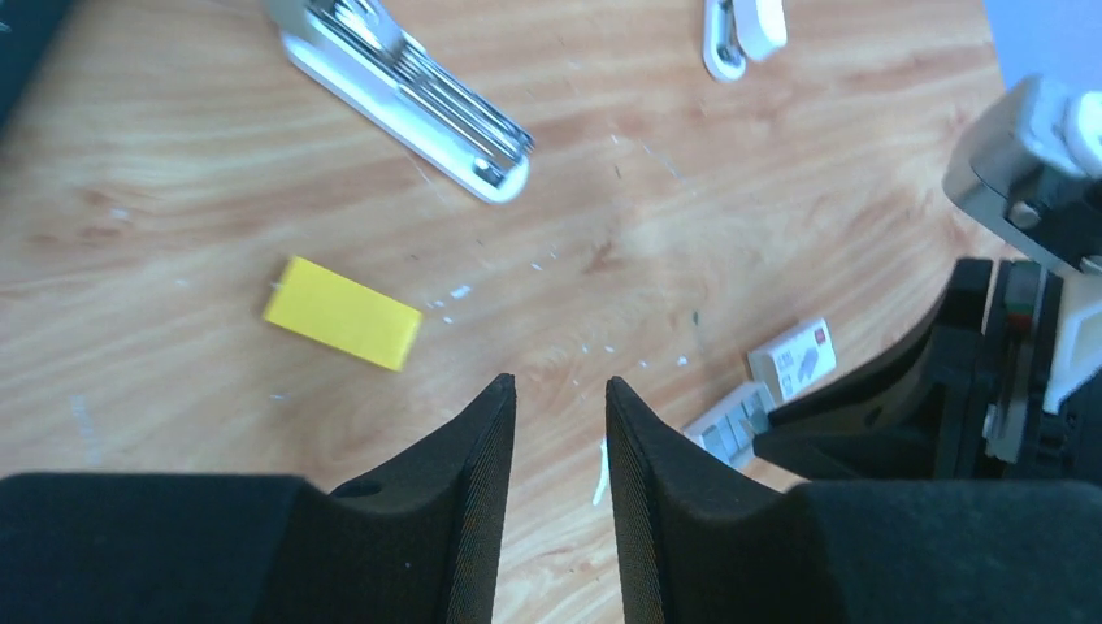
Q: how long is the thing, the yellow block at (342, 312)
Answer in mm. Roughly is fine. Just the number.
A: 50
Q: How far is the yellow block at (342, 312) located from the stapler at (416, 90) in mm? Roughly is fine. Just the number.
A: 86
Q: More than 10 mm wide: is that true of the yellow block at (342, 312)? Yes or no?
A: Yes.
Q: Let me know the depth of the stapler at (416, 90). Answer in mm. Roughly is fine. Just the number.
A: 206
